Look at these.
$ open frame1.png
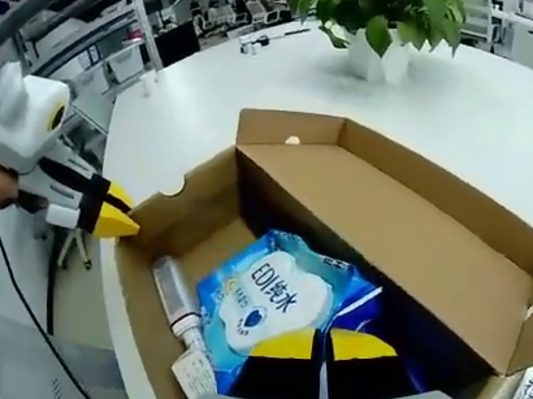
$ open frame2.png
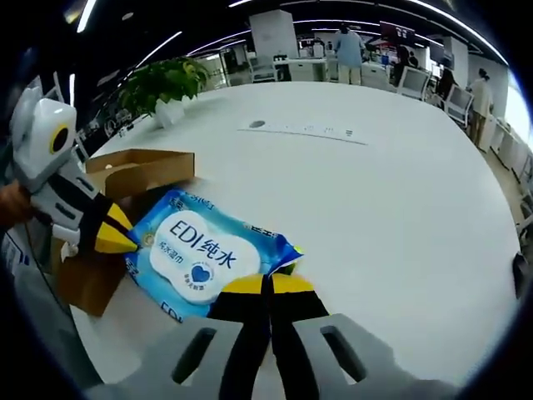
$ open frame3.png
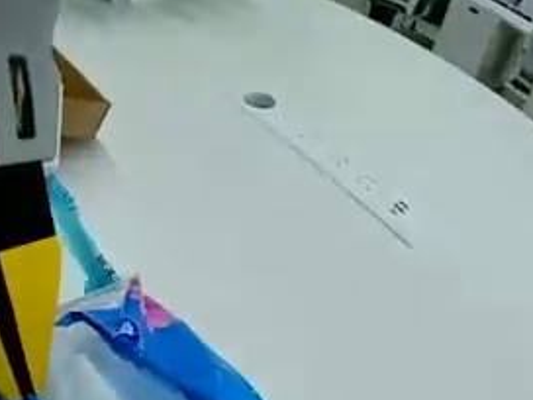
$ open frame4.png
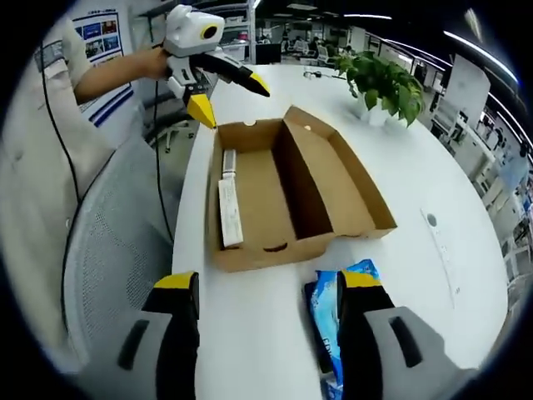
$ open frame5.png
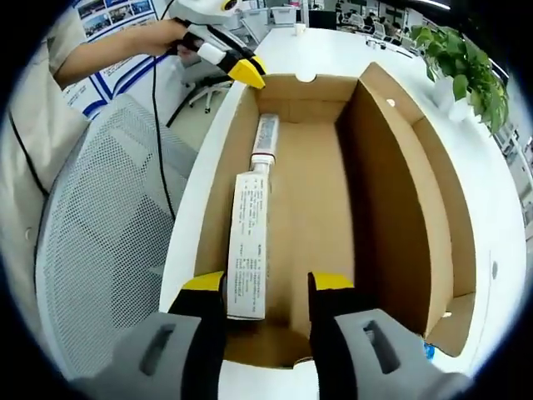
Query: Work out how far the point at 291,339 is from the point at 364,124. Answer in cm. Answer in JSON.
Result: {"result_cm": 25.4}
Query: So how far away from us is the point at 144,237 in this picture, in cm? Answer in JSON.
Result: {"result_cm": 19.8}
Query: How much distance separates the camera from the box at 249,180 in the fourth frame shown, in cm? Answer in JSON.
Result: {"result_cm": 37.1}
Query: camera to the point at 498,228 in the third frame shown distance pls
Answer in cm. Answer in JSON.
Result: {"result_cm": 41.1}
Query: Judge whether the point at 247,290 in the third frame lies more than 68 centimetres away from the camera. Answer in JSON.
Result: {"result": false}
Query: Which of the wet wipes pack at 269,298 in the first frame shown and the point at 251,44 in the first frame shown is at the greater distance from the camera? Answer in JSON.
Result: {"result": "point at 251,44 in the first frame shown"}
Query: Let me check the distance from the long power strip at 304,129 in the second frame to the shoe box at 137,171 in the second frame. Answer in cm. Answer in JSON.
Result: {"result_cm": 31.0}
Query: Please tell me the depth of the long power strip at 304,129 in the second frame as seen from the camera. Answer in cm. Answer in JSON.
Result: {"result_cm": 34.1}
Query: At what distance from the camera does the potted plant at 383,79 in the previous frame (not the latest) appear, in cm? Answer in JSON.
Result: {"result_cm": 37.7}
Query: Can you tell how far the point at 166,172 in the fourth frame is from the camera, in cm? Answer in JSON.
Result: {"result_cm": 35.8}
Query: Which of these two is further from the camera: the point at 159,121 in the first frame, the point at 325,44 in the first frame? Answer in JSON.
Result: {"result": "point at 325,44 in the first frame"}
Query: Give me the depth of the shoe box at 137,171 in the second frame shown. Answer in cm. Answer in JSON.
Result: {"result_cm": 16.7}
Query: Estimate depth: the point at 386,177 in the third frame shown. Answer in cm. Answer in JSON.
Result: {"result_cm": 42.9}
